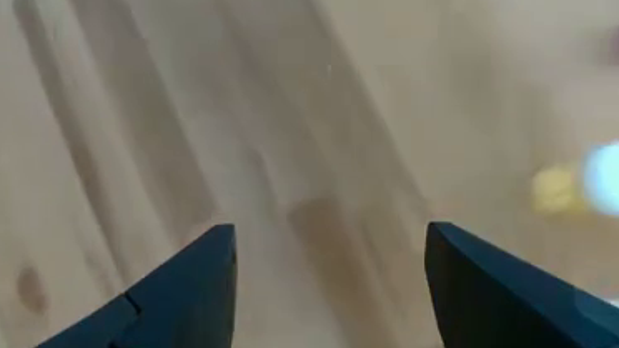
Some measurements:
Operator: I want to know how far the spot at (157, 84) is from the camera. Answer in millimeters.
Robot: 414 millimeters
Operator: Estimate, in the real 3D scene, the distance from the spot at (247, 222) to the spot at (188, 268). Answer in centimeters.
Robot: 32.3 centimeters
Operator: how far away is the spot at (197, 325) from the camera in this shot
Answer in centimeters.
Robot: 7.5 centimeters
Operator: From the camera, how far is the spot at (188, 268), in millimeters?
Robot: 83 millimeters
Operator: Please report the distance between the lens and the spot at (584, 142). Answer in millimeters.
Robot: 263 millimeters
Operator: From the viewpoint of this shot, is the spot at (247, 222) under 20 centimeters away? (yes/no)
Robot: No
